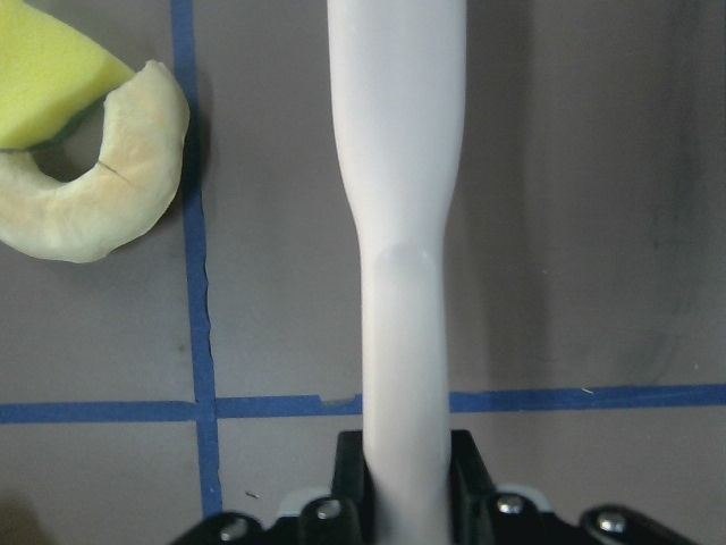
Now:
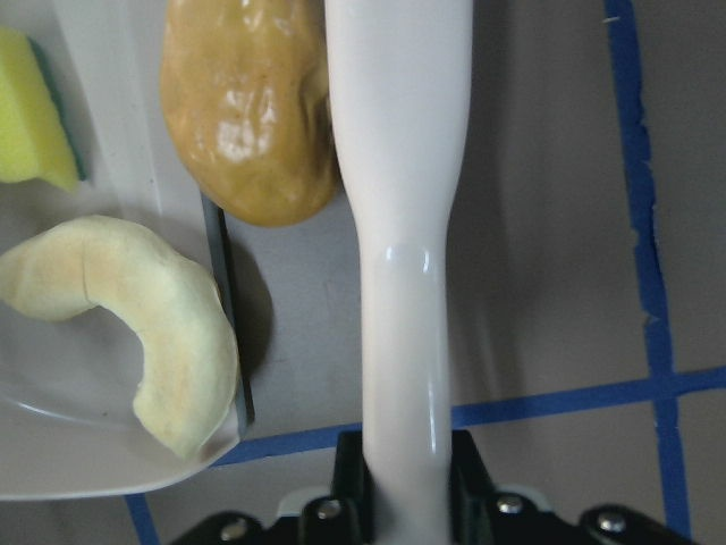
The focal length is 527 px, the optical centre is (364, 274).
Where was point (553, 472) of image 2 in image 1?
out of view
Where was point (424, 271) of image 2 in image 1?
moved
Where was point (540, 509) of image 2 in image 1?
on the gripper
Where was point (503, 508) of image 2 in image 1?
on the gripper
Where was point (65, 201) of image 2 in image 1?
out of view
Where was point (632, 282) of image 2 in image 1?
out of view
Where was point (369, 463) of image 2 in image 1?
moved
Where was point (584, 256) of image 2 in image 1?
out of view
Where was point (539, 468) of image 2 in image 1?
out of view
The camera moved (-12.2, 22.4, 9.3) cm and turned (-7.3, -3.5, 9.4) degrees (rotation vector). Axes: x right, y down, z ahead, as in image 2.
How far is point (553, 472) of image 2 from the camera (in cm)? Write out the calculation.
Same point in image 1: out of view, so can't triangulate
Depth ≈ 22.5 cm
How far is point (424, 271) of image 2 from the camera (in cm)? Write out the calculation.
Same point in image 1: it moved, so can't triangulate
Depth ≈ 13.8 cm
